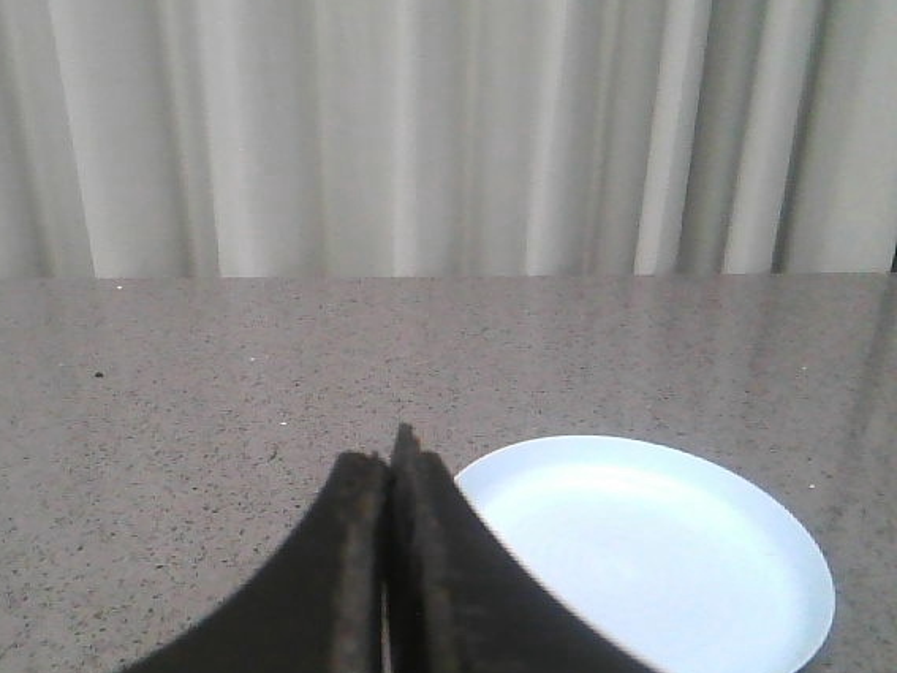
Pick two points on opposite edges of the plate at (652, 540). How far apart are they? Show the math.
True size ≈ 17.9 cm
Edges: (512, 445), (813, 653)
Size in pixels = √((813 - 512)² + (653 - 445)²) = 366 px
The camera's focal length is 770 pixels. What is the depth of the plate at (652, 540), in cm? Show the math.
Depth = focal length · true size / size in pixels = 770 · 17.9 / 366 = 37.7 cm
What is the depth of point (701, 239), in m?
0.767
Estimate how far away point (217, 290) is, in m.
0.750
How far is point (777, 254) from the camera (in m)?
0.781
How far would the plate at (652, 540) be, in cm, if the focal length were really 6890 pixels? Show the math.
Depth = focal length · true size / size in pixels = 6890 · 17.9 / 366 = 337.0 cm
